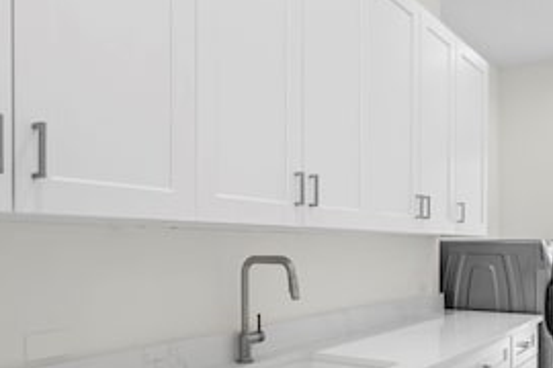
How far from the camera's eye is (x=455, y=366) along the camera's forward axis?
1.99 meters

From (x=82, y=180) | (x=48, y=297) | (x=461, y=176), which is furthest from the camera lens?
(x=461, y=176)

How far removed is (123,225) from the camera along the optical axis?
1.65 meters

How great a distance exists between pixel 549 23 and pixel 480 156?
1491 mm

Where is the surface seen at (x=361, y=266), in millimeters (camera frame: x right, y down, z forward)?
(410, 397, 2671)

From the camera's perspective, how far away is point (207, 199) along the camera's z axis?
4.86 feet

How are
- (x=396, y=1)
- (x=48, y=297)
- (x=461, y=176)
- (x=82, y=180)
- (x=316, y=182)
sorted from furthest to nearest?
1. (x=461, y=176)
2. (x=396, y=1)
3. (x=316, y=182)
4. (x=48, y=297)
5. (x=82, y=180)

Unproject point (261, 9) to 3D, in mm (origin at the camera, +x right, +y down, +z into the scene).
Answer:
(-31, -481, 1709)

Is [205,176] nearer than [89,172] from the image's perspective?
No

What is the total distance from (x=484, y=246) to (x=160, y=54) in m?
2.69

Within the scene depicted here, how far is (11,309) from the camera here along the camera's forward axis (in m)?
1.38

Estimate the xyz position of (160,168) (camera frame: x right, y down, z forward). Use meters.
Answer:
(-0.25, -0.03, 1.37)

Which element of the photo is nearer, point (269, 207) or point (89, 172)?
point (89, 172)

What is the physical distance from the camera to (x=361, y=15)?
2.19m

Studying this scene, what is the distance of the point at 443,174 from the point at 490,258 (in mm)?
981

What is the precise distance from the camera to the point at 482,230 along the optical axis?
10.3ft

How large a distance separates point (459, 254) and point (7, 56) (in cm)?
302

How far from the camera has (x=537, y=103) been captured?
15.9 ft

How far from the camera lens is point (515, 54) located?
4.72 meters

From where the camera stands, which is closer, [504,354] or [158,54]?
[158,54]

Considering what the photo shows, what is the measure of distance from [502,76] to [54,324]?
4628 millimetres

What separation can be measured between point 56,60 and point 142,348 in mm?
817

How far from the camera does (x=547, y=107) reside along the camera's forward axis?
188 inches
